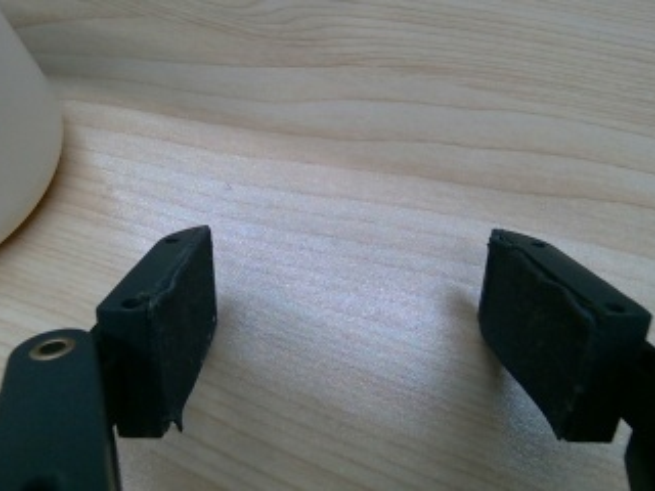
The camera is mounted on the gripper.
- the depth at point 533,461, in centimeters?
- Its depth is about 9.3 cm.
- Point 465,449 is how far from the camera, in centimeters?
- 9.4 cm from the camera.
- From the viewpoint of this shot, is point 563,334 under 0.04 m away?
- nope
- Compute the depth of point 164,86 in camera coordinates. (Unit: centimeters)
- Approximately 14.1 cm.
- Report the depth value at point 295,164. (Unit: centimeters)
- I'd say 12.8 cm.
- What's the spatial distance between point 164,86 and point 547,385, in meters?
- Around 0.134 m.
